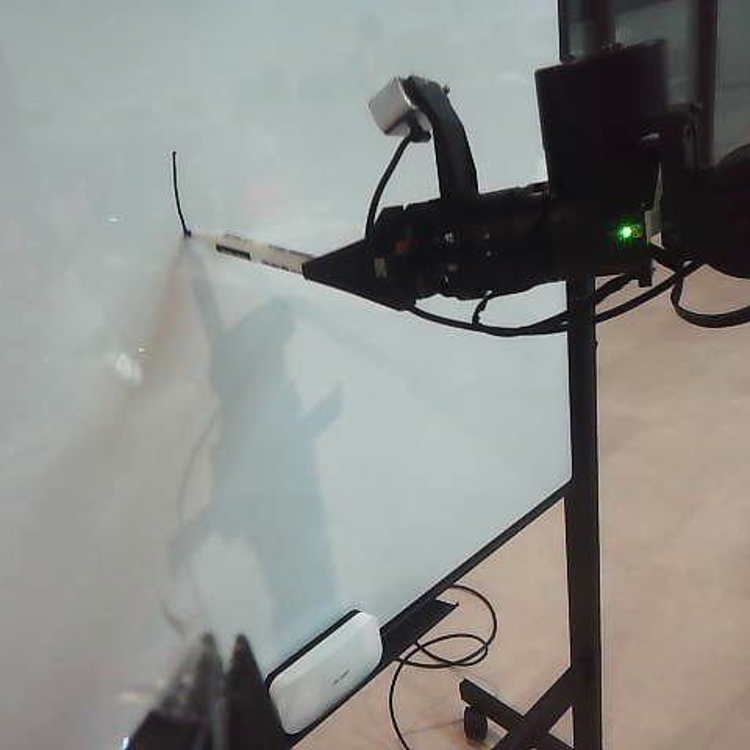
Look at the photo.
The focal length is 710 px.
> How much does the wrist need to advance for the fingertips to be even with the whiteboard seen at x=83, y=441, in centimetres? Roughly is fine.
Approximately 36 centimetres.
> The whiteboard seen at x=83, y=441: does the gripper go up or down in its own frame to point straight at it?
Down.
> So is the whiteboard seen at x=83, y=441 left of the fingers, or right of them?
Left.
